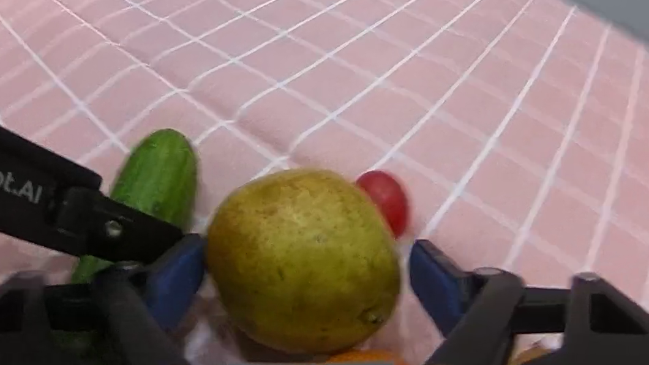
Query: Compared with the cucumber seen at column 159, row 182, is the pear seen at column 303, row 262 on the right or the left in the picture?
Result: right
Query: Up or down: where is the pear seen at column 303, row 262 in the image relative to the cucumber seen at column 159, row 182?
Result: down
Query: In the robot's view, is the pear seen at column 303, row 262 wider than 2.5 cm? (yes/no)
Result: yes
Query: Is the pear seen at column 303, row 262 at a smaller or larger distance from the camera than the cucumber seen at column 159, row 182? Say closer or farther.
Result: closer
